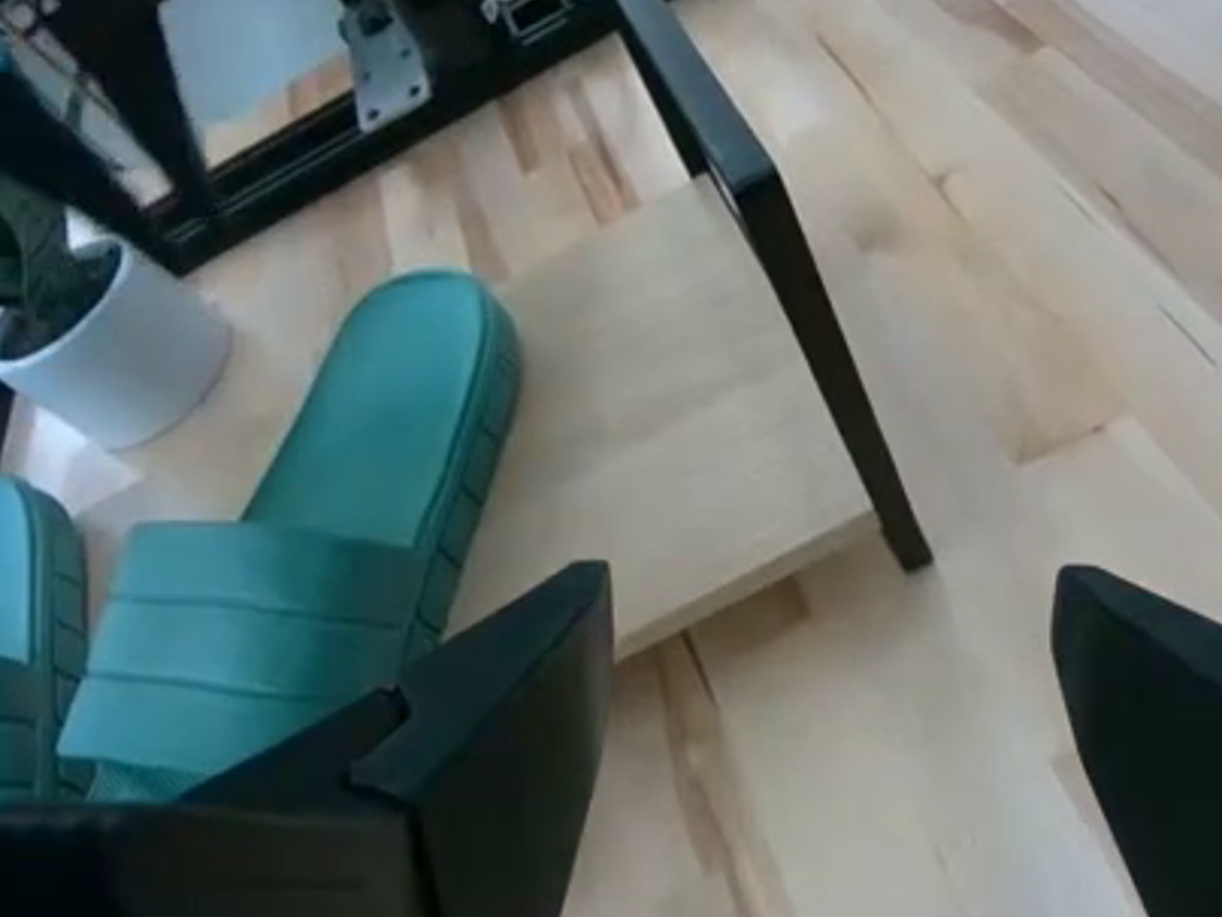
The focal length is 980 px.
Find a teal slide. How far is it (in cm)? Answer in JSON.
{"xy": [270, 606], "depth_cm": 31.1}
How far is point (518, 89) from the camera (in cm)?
67.6
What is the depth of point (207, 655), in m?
0.301
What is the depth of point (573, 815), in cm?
9.0
